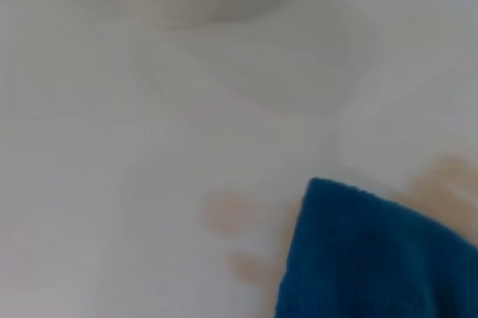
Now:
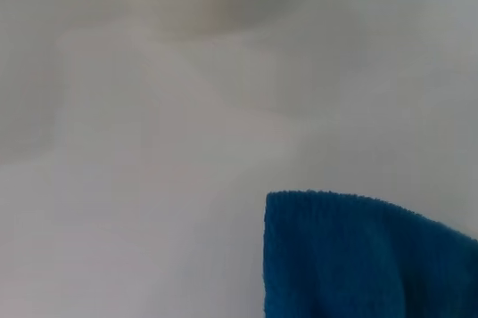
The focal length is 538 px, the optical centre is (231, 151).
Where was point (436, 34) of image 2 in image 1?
[476, 51]
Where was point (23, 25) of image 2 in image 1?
[47, 2]
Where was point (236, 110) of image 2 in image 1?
[279, 114]
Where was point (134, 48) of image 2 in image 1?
[171, 39]
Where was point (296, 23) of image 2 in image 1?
[341, 28]
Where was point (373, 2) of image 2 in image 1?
[418, 13]
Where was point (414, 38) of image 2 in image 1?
[455, 54]
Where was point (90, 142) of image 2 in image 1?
[122, 136]
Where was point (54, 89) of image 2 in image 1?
[82, 76]
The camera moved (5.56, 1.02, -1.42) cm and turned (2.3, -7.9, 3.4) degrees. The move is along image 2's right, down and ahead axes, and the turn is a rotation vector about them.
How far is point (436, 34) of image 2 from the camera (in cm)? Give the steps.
Match in image 1: (476, 51)
Lens distortion: small
Corrected for the turn = (476, 51) rotated by (-2.3, 7.9, -3.4) degrees = (563, 49)
Parallax in x = 563 - 436 = 127 px
Pixels from centre = 563 - 231 = 332 px
Depth = (focal length × move right - pixels from centre × move ahead) / parallax = (538 × 5.56 - 332 × (-1.42)) / 127 = (2991.28 - (-471.44)) / 127 = 3462.72 / 127 = 27.3 cm
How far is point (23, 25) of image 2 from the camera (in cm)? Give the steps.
Match in image 1: (47, 2)
Lens distortion: small
Corrected for the turn = (47, 2) rotated by (-2.3, 7.9, -3.4) degrees = (121, 39)
Parallax in x = 121 - 23 = 98 px
Pixels from centre = 121 - 231 = -110 px
Depth = (focal length × move right - pixels from centre × move ahead) / parallax = (538 × 5.56 - (-110) × (-1.42)) / 98 = (2991.28 - 156.2) / 98 = 2835.08 / 98 = 28.9 cm
